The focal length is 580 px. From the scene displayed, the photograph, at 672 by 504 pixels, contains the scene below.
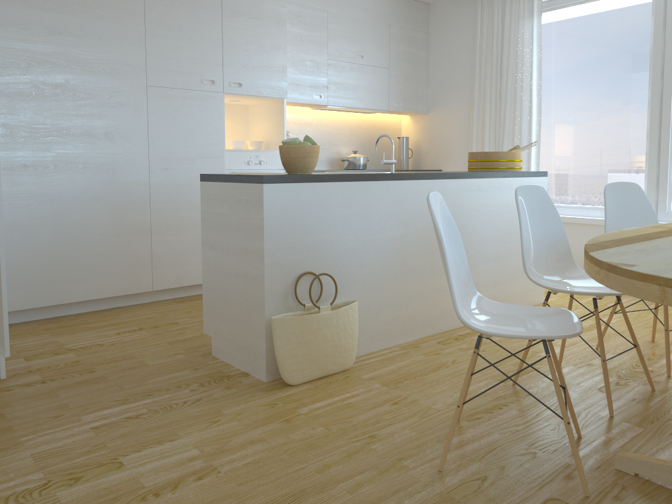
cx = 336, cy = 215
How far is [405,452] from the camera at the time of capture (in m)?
2.01

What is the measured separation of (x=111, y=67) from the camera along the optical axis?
12.7ft

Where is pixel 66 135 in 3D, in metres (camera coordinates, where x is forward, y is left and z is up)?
(3.73, 1.73, 0.51)

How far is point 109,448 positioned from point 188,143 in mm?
2627

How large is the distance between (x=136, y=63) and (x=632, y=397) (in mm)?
3542

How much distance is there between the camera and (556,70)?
17.1ft

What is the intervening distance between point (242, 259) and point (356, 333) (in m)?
0.67

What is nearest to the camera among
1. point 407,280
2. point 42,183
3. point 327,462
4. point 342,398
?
point 327,462

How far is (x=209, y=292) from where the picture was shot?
9.95ft

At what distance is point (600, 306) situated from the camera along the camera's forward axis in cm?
408

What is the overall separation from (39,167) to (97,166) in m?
0.35

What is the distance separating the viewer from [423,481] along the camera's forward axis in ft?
5.99

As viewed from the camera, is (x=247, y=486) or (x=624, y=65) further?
(x=624, y=65)

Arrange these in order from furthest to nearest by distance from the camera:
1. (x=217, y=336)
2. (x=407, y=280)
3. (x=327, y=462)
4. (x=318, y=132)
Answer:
(x=318, y=132) > (x=407, y=280) > (x=217, y=336) > (x=327, y=462)

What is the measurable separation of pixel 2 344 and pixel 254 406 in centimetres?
129

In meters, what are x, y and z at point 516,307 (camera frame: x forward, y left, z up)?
(2.14, -0.67, -0.34)

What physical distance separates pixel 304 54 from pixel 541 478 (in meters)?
4.12

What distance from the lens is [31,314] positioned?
3.75 metres

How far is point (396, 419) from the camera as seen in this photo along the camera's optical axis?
2270 mm

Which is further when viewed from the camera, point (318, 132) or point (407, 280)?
point (318, 132)

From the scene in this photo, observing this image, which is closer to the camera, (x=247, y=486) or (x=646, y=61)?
(x=247, y=486)

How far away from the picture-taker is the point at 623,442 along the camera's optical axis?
6.82ft

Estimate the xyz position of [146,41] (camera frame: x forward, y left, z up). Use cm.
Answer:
(402, 132, 120)
